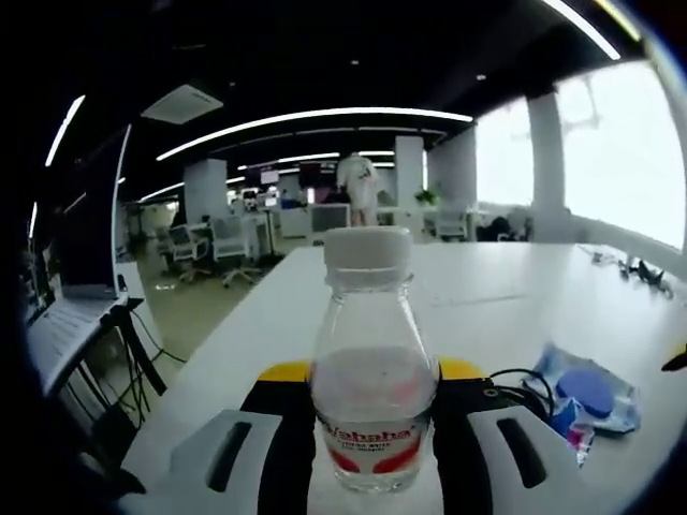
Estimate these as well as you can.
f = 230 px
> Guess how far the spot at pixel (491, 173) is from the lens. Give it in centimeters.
~343.7 centimeters
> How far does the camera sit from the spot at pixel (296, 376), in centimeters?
~8.7 centimeters
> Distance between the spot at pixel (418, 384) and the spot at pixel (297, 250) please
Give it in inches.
~38.4 inches
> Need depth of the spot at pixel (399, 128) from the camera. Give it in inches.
~177.2 inches
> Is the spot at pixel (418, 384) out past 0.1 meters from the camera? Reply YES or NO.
NO
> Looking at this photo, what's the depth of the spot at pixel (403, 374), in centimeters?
~7.2 centimeters
